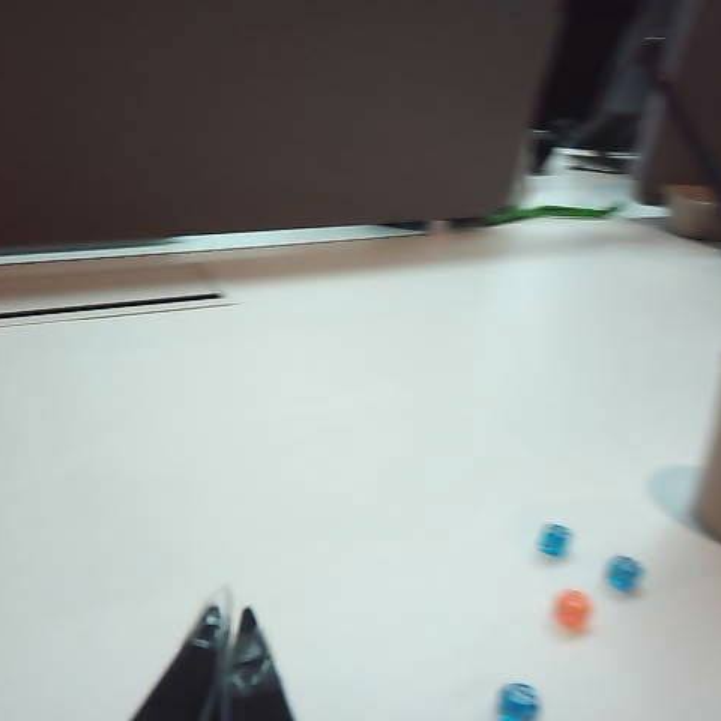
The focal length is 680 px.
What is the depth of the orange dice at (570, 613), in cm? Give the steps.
True span ≈ 1.6 cm
Edge pixels: (566, 627), (578, 591)
Span in the image = sqrt((578 - 566)^2 + (627 - 591)^2) = 38 px
Distance from the camera = focal length * true span / span in the image = 680 * 1.6 / 38 = 28.6 cm
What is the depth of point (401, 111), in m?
0.74
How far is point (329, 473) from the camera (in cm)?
39.8
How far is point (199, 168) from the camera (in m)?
0.69
